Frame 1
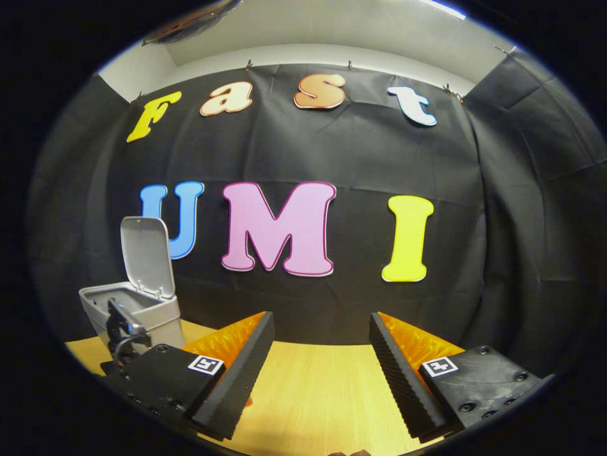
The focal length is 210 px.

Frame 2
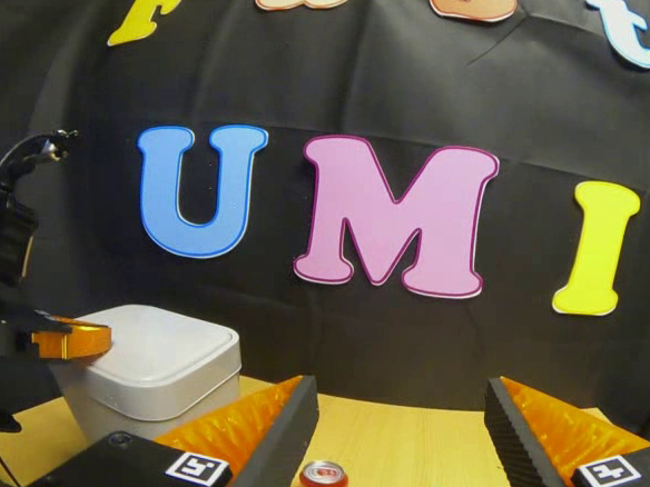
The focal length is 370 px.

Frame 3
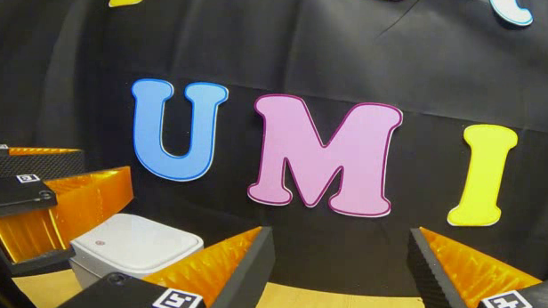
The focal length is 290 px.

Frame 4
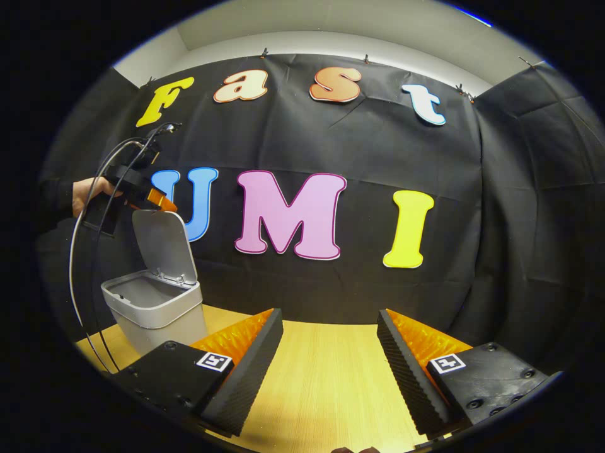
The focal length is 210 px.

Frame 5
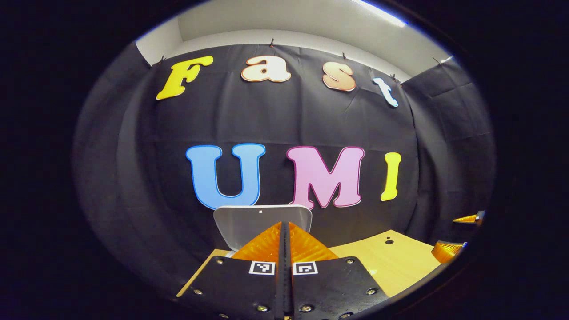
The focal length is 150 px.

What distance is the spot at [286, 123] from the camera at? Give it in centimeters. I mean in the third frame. Roughly 70.4 cm from the viewpoint.
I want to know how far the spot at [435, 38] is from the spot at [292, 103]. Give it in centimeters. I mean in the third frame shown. I'd say 43.7 cm.
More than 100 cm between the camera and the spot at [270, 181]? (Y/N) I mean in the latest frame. N
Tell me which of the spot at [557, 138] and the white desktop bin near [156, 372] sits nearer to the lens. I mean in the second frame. Closer: the white desktop bin near [156, 372]
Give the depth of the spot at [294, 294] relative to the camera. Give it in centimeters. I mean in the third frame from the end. Its depth is about 76.7 cm.
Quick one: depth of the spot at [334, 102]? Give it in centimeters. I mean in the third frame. Around 67.1 cm.
